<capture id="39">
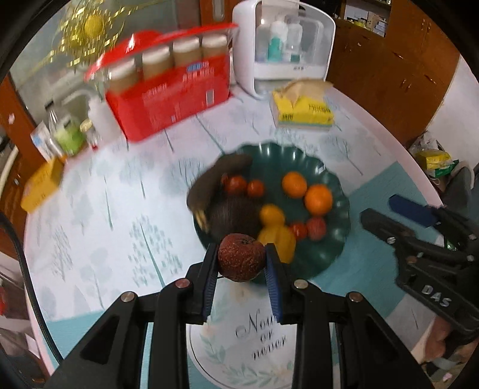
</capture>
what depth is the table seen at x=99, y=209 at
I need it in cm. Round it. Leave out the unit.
29
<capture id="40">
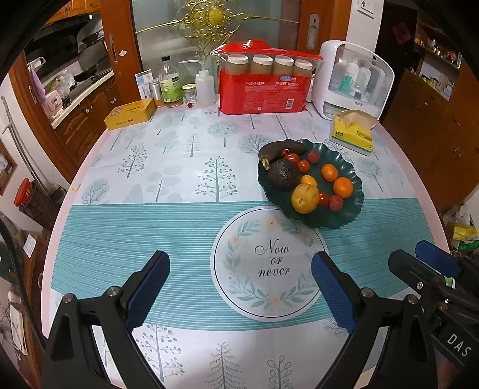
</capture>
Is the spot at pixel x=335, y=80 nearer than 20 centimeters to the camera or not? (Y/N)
N
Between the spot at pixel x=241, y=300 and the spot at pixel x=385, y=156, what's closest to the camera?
spot at pixel x=241, y=300
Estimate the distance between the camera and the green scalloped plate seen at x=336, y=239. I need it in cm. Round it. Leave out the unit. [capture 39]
24
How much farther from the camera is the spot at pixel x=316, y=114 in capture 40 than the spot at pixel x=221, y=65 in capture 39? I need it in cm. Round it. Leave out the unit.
24
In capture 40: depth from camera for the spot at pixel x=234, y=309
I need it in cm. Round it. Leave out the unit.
25
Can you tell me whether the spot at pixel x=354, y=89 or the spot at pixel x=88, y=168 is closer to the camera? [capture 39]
spot at pixel x=88, y=168
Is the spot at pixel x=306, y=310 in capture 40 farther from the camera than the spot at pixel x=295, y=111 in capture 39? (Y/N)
N
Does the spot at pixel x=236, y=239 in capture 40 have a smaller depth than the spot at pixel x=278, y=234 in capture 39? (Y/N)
N
